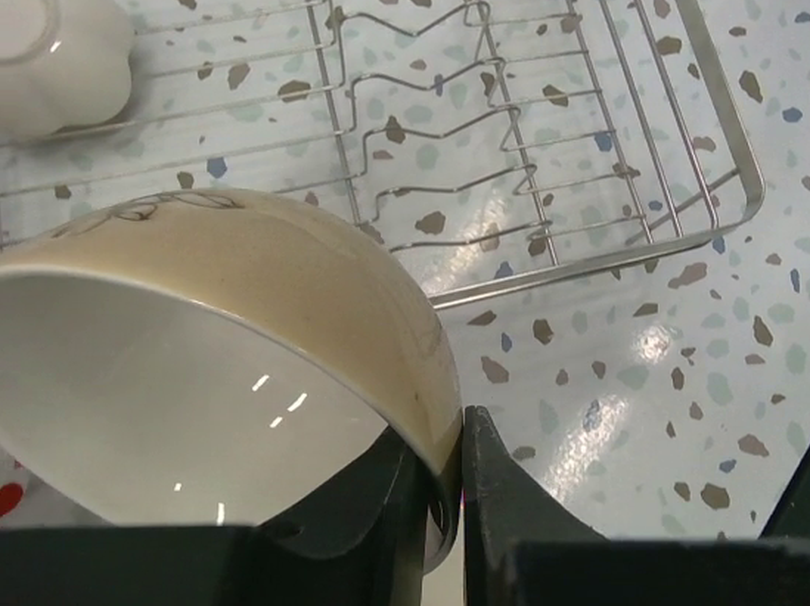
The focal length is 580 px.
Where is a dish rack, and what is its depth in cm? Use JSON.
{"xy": [523, 123], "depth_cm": 38.9}
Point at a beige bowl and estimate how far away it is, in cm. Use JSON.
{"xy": [208, 350], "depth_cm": 17.4}
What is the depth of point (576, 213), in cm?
37.9
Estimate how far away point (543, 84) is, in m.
0.397
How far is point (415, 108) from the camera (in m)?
0.382
